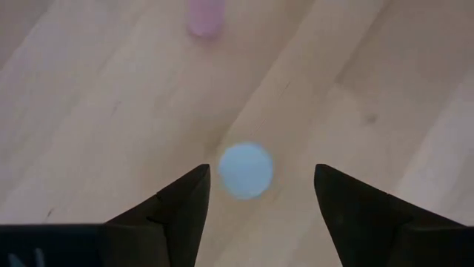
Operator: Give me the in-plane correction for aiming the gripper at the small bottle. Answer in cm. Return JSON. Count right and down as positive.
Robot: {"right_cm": -3.4, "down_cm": -8.1}
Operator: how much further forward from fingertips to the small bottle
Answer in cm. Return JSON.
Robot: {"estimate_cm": 9.3}
